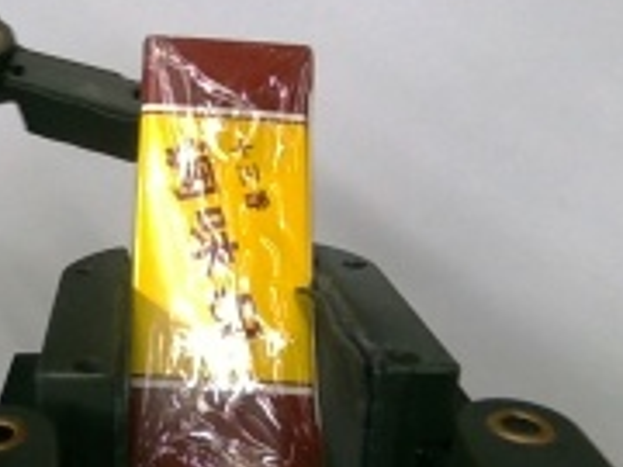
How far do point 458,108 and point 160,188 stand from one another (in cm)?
21.7

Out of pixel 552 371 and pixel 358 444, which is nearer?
pixel 358 444

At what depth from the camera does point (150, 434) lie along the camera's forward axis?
89 mm

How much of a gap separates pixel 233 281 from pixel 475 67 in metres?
0.234

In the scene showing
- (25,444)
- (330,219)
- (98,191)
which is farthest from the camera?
(98,191)

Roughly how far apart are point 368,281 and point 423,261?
183 mm

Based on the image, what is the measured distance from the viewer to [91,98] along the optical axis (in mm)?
158

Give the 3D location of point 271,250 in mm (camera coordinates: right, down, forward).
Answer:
(-6, 2, 103)

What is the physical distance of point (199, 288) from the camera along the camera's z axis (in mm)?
98

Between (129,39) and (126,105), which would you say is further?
(129,39)

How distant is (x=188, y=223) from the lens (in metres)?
0.103

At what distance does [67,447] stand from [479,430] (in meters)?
0.039

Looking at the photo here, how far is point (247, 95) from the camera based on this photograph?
0.374ft

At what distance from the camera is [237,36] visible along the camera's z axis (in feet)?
1.142

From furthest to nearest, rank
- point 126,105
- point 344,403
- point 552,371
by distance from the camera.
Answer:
point 552,371
point 126,105
point 344,403

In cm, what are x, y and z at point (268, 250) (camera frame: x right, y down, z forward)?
(-0.6, 0.2, 10.3)

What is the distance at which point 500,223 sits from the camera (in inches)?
10.98

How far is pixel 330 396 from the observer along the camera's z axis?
3.52 inches

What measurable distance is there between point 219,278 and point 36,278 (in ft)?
0.778

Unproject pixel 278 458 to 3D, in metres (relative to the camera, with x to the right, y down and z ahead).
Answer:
(-0.004, 0.027, 0.092)

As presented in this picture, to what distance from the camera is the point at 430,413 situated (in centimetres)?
7.6

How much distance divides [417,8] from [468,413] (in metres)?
0.278

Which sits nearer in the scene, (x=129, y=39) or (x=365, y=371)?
(x=365, y=371)
